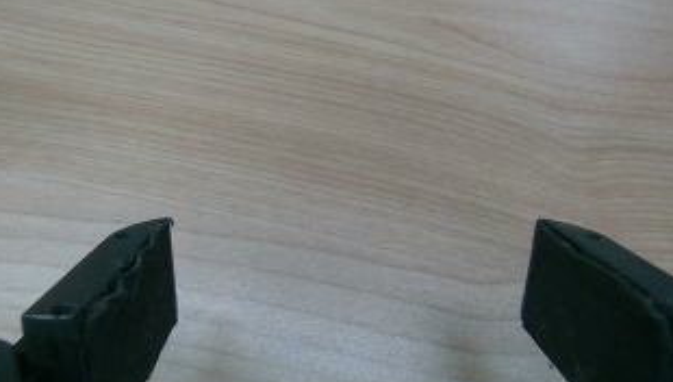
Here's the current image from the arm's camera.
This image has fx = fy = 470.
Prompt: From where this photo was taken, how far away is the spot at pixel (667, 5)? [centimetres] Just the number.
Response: 18.7

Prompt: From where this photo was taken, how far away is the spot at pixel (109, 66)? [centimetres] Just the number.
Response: 16.3

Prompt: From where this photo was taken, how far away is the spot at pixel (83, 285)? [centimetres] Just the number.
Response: 6.6

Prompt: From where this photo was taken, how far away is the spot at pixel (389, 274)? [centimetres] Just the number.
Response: 12.9

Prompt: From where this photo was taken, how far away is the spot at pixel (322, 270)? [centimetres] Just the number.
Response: 12.8

